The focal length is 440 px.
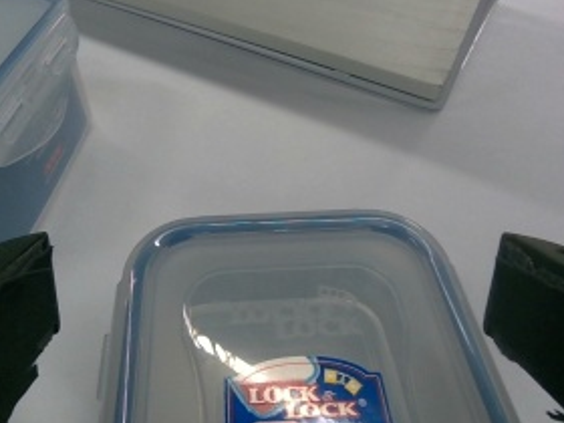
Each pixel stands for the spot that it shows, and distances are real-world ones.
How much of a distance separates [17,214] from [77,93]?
0.069 metres

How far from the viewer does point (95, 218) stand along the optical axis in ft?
0.630

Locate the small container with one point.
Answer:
[309, 343]

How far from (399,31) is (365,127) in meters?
0.084

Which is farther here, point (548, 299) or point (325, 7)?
point (325, 7)

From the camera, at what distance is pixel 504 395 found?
157mm

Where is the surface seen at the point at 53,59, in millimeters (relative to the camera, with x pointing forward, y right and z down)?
(171, -94, -63)

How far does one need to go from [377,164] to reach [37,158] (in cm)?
16.1

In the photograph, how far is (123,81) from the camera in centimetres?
26.0

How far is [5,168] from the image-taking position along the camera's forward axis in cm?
16.1

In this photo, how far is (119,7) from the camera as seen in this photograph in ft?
1.019

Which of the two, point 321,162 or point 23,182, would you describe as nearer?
point 23,182

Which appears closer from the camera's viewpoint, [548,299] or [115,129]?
[548,299]

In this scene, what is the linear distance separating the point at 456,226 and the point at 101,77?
21.6cm

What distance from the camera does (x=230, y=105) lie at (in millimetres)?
251

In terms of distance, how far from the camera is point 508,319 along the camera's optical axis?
0.279 feet

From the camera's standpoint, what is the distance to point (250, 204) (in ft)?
0.672

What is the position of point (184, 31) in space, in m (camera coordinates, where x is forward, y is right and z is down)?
(0.299, -0.068, -0.125)
